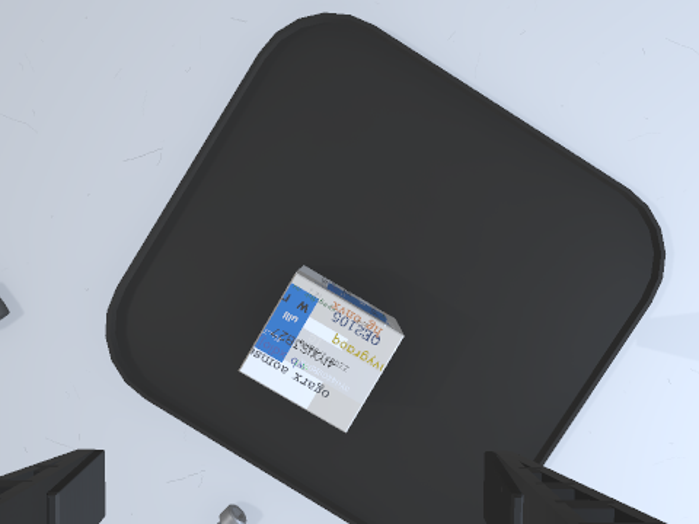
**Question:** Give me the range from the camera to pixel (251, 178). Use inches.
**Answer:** Roughly 14.0 inches.

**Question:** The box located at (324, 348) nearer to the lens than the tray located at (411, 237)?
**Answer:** yes

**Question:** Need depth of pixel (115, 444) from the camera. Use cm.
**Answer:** 36.9 centimetres from the camera.

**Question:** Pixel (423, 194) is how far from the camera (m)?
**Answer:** About 0.358 metres from the camera.

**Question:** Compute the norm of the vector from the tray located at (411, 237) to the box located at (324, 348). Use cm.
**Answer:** I get 9.6 centimetres.

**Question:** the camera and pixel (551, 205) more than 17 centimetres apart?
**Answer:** yes

